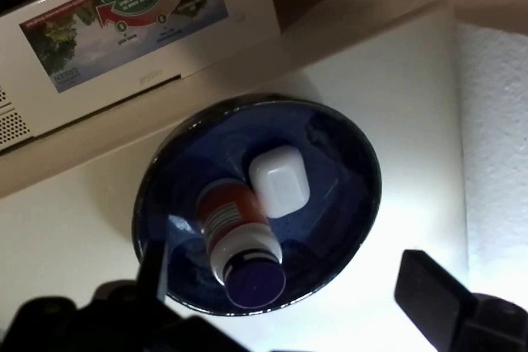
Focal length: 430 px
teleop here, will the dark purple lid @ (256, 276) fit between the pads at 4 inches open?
yes
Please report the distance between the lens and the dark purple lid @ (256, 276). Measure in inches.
10.9 inches
